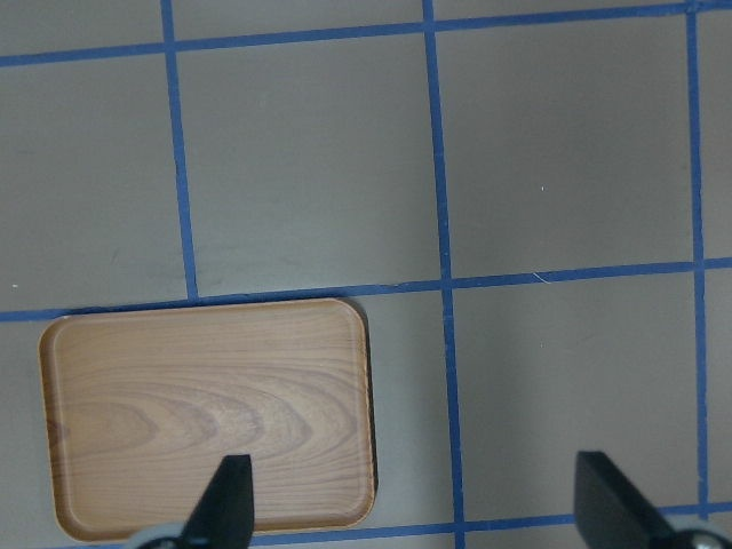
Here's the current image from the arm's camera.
* **distance from fingertips to the tray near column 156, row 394:** 418 millimeters
